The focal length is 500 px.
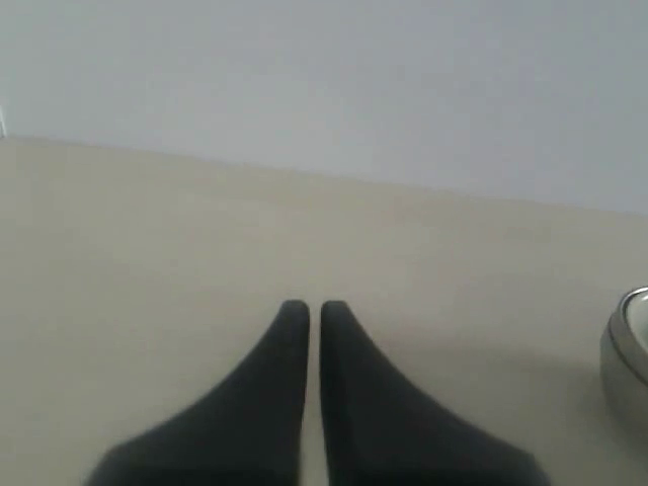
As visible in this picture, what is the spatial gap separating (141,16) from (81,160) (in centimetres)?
18.7

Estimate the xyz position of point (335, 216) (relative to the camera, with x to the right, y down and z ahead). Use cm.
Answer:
(1.6, -0.5, 57.0)

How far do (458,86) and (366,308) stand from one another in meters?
0.323

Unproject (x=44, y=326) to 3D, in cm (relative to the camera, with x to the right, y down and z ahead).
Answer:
(-20.2, 7.7, 36.6)

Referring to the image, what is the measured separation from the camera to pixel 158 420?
309 millimetres

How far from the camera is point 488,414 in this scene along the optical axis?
0.345 m

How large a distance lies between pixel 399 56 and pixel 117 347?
44.0cm

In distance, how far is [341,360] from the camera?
0.082m

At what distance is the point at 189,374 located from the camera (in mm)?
344

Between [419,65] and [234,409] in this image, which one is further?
[419,65]

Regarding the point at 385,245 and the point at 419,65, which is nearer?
the point at 385,245

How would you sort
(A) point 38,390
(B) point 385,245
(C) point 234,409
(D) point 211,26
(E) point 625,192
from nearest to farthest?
(C) point 234,409 < (A) point 38,390 < (B) point 385,245 < (D) point 211,26 < (E) point 625,192

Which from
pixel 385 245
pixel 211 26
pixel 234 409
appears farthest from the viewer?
pixel 211 26

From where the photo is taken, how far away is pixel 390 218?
1.911 ft

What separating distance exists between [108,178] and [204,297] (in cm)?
25.1

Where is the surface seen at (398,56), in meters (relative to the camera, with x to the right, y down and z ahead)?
(0.091, -0.195, 0.594)

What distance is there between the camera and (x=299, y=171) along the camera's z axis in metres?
0.669

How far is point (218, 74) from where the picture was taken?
62.6 centimetres

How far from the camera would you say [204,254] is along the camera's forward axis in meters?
0.471

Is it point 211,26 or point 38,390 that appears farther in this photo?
point 211,26

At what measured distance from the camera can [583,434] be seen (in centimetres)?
34.0

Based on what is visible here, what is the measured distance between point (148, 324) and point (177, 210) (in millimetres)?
184

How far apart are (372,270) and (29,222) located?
33.2cm
